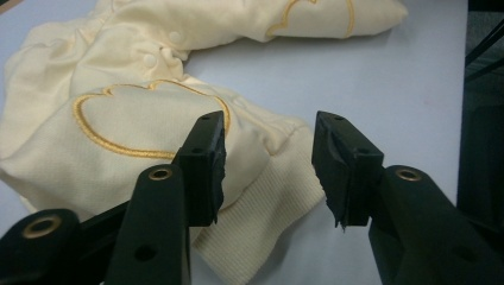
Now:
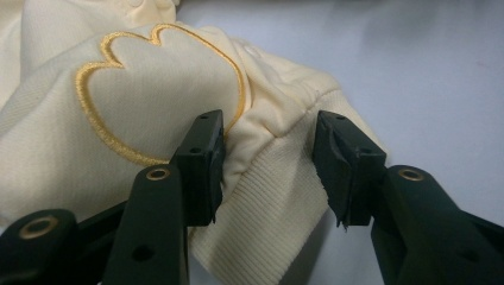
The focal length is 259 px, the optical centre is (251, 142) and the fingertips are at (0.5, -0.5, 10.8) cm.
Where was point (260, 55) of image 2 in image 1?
[246, 106]
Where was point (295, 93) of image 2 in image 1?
[277, 125]
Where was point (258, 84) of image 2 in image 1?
[247, 120]
